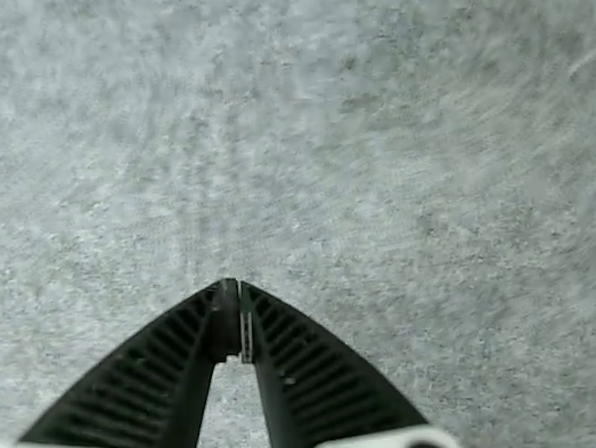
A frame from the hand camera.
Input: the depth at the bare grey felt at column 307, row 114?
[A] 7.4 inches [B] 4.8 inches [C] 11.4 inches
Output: [A] 7.4 inches
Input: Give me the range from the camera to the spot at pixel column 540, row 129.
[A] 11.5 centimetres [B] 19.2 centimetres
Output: [B] 19.2 centimetres
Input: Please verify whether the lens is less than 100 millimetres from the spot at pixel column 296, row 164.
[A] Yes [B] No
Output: [B] No
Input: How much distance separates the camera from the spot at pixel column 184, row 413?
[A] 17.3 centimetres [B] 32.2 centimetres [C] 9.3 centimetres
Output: [C] 9.3 centimetres
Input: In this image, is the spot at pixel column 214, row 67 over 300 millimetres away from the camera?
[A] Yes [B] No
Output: [B] No
